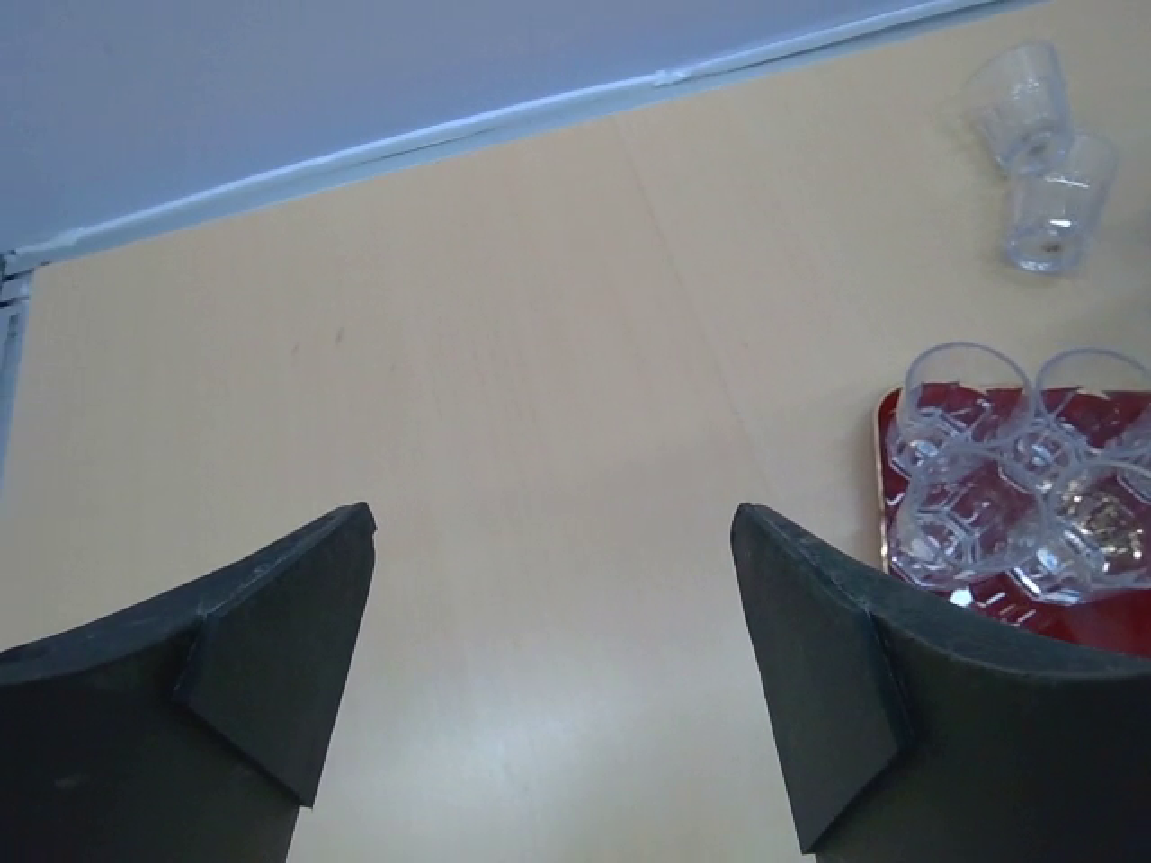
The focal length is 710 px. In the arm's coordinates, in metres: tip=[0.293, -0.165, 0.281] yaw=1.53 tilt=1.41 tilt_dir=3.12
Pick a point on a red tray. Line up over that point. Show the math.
Red tray: pixel (1117, 621)
Going straight down, the gripper lands at: (620, 715)
Offset right in the image ≈ 0.264 m
Offset up in the image ≈ 0.041 m
Image right, in the arm's axes = (cos(yaw), sin(yaw)) = (cos(1.53), sin(1.53)) = (0.041, 0.999)
Image up, in the arm's axes = (-sin(yaw), cos(yaw)) = (-0.999, 0.041)
Move = offset right × image right + offset up × image up = 0.264 × (0.041, 0.999) + 0.041 × (-0.999, 0.041) = (-0.030, 0.265) m
Target = tip + move = (0.293, -0.165) + (-0.030, 0.265) = (0.263, 0.100) m
Length of the move = √((-0.030)² + 0.265²) = 0.267 m
Lined up to begin with (within 0.02 m)? 0.267 ≥ 0.02, so no
